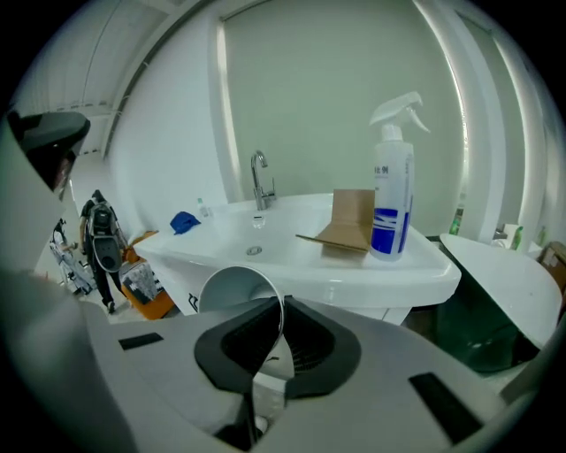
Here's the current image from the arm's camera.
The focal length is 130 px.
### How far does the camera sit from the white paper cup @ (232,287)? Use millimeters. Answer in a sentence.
The camera sees the white paper cup @ (232,287) at a depth of 125mm.

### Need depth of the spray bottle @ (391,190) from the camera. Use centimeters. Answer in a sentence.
Looking through the camera, the spray bottle @ (391,190) is about 15.4cm away.

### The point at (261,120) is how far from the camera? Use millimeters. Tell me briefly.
From the lens, the point at (261,120) is about 671mm away.

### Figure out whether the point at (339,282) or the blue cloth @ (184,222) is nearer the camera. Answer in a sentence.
In the comparison between the blue cloth @ (184,222) and the point at (339,282), the closer to the camera is the point at (339,282).

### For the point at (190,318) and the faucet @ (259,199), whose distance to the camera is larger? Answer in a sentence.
Of the point at (190,318) and the faucet @ (259,199), the camera is farther from the faucet @ (259,199).

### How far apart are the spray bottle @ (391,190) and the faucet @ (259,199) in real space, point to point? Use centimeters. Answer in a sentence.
The spray bottle @ (391,190) and the faucet @ (259,199) sit about 54.4cm from each other.

